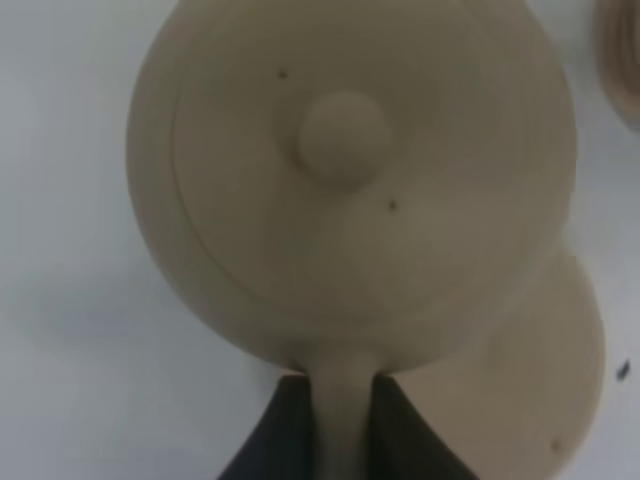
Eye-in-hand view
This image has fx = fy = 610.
Q: Which of these is closer to the viewer: the spot at pixel (626,96) or the spot at pixel (51,401)?
A: The spot at pixel (626,96)
Q: Which of these is closer to the viewer: the spot at pixel (68,426) or the spot at pixel (554,35)?
A: The spot at pixel (554,35)
Q: What distance is the spot at pixel (155,322) from the camera at? Answer in mm.
A: ~248 millimeters
Q: Measure how far the spot at pixel (68,426) and the spot at pixel (40,344) are from each other. Answer in mm.
A: ~37 millimeters
Q: What's the distance from my viewpoint to the spot at pixel (176,318)? Answer in mm.
A: ~245 millimeters
Q: Checking: how far is the spot at pixel (40,344) from my camera right now? Answer in mm.
A: ~266 millimeters
Q: Measure the straight-line distance from the spot at pixel (51,401) to the spot at pixel (626,96). Answer in mm.
A: ~253 millimeters
Q: I'm wondering how far the spot at pixel (176,318) is from the spot at pixel (155,322). Answer in mm.
A: ~10 millimeters
